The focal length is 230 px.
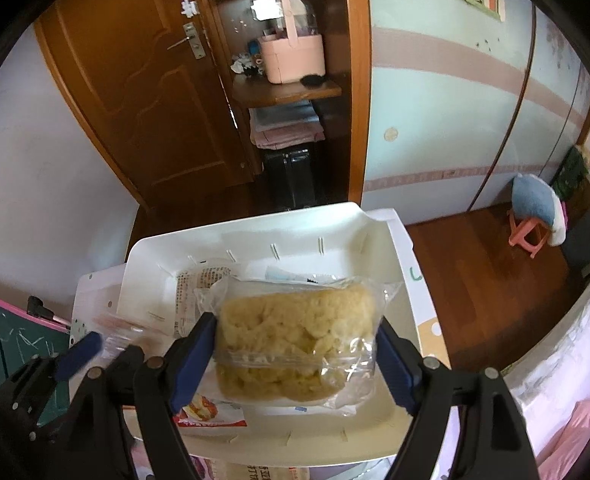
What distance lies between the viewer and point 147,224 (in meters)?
1.309

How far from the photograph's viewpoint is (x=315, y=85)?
1.795 feet

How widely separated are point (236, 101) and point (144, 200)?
3.797 feet

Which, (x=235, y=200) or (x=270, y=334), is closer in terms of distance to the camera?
(x=270, y=334)

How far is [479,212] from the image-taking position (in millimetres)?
1077

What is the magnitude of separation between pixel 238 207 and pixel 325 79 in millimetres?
873

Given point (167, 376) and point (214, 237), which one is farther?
point (214, 237)

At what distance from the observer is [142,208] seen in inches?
53.63

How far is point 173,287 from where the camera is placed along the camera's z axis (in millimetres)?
306

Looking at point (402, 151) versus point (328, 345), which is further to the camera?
point (402, 151)

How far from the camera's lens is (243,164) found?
1267 mm

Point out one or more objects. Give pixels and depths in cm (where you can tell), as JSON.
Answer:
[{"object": "yellow snack bag", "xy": [295, 341], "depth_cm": 8.7}, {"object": "metal handle", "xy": [189, 37]}, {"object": "pink basket", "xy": [292, 60], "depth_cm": 51.5}, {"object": "brown door", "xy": [140, 106], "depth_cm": 82.0}, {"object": "white tray", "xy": [371, 235], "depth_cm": 25.7}]

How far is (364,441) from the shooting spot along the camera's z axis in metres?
0.143

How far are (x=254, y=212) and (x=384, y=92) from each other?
2.994 ft

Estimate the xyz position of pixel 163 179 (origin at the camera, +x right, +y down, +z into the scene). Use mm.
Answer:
(-807, -384, 1231)

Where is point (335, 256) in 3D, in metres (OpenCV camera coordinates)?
(0.052, 0.022, 0.300)

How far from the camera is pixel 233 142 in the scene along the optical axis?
1138 mm

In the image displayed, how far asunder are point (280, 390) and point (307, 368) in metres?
0.018
